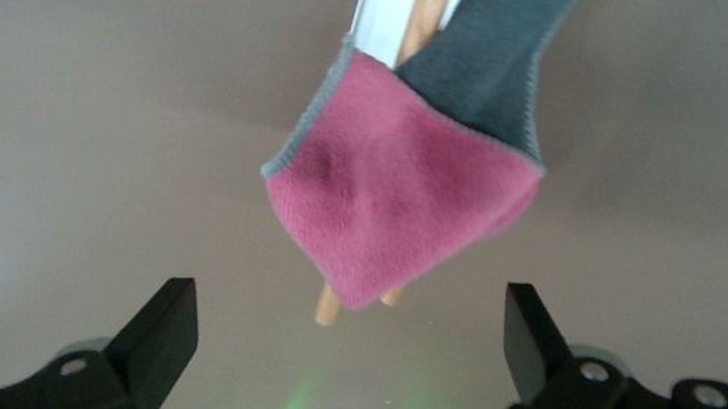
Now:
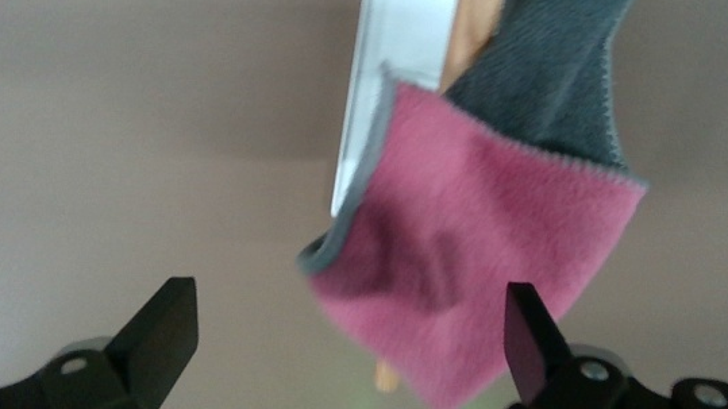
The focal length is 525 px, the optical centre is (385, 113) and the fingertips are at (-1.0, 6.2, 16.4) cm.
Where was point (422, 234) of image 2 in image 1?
[354, 164]
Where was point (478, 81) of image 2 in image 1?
[420, 64]
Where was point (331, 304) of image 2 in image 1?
[279, 205]
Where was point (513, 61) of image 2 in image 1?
[448, 52]
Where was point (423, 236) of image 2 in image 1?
[355, 166]
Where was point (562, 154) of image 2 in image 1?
[479, 132]
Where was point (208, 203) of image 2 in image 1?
[203, 157]
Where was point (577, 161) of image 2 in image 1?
[489, 138]
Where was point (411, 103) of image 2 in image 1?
[363, 66]
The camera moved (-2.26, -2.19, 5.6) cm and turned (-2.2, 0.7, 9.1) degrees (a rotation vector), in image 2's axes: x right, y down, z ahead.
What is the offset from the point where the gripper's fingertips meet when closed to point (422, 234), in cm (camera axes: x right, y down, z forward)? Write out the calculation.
Same point in image 1: (354, 164)
Lens distortion: small
With the camera's turn undone = (354, 164) rotated by (2.2, -0.7, -9.1) degrees = (355, 149)
Shift in y = 149 - 234 = -85 px
Pixels from centre = 149 - 113 = 36 px
Depth = (focal length × move down - pixels from centre × move ahead) / shift = (525 × (-2.19) - 36 × 5.6) / (-85) = (-1149.75 - 201.6) / (-85) = -1351.35 / (-85) = 15.9 cm
Right of the camera = (x - centre x) × depth / focal length = (422 - 385) × 15.9 / 525 = 1.1 cm
Down from the camera = (y - centre y) × depth / focal length = (234 - 113) × 15.9 / 525 = 3.7 cm
From the fingertips = (right, down, depth) - fingertips = (1.1, 3.7, 15.9) - (-1.0, 6.2, 16.4) = (2.1, -2.5, -0.5) cm
Between the fingers? no
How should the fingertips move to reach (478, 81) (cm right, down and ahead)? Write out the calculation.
Same point in image 1: (420, 64)
Lens distortion: small
With the camera's turn undone = (420, 64) rotated by (2.2, -0.7, -9.1) degrees = (404, 39)
Shift in x = 404 - 478 = -74 px
Pixels from centre = 404 - 385 = 19 px
Depth = (focal length × move right - pixels from centre × move ahead) / shift = (525 × (-2.26) - 19 × 5.6) / (-74) = (-1186.5 - 106.4) / (-74) = -1292.9 / (-74) = 17.5 cm
Right of the camera = (x - centre x) × depth / focal length = (478 - 385) × 17.5 / 525 = 3.1 cm
Down from the camera = (y - centre y) × depth / focal length = (81 - 113) × 17.5 / 525 = -1.1 cm
From the fingertips = (right, down, depth) - fingertips = (3.1, -1.1, 17.5) - (-1.0, 6.2, 16.4) = (4.1, -7.3, 1.1) cm
Between the fingers? no
